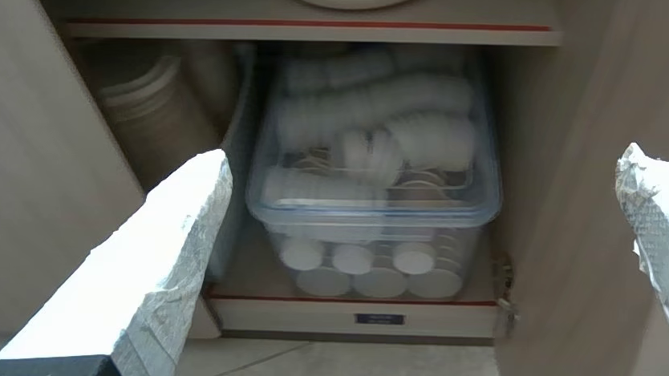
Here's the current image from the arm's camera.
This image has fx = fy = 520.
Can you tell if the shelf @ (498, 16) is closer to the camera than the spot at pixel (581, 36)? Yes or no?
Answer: no
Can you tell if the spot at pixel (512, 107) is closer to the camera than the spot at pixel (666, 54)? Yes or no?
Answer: no
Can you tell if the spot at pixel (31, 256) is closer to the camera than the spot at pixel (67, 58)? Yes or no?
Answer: no
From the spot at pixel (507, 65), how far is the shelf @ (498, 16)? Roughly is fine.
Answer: 19 cm
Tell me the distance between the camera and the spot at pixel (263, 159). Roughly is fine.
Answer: 68 cm
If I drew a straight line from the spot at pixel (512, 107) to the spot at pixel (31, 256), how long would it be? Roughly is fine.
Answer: 61 cm
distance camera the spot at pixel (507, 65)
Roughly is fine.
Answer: 67 cm
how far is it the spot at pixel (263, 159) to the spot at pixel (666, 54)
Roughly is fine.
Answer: 49 cm
